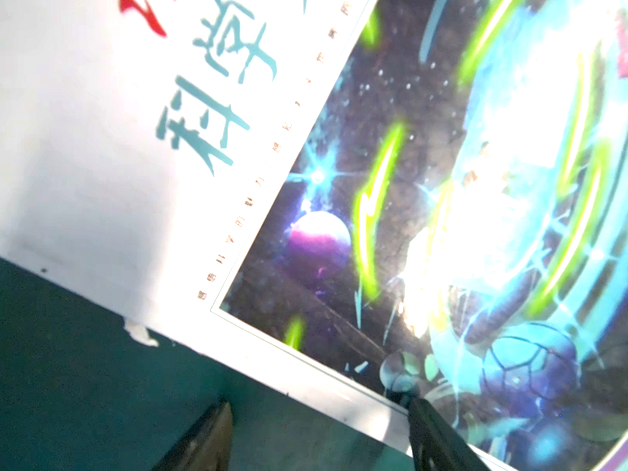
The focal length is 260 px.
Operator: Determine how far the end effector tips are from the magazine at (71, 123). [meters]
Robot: 0.109
